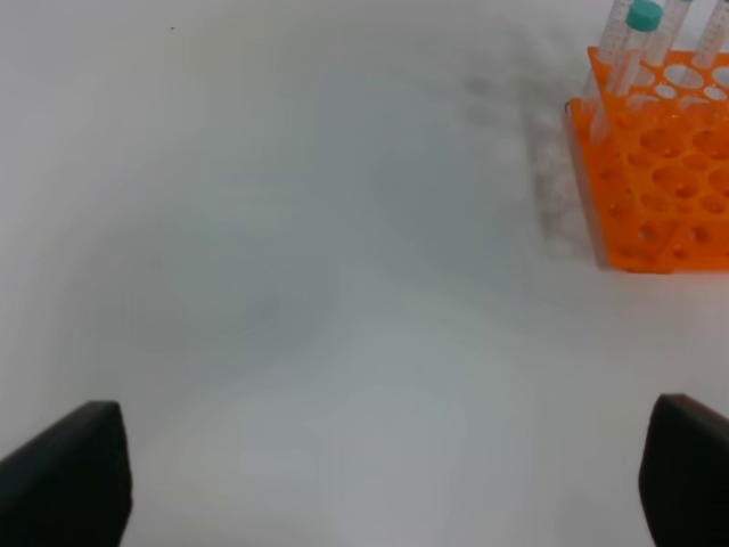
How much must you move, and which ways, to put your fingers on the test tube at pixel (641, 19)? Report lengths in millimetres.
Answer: right 178, then up 51, then forward 387
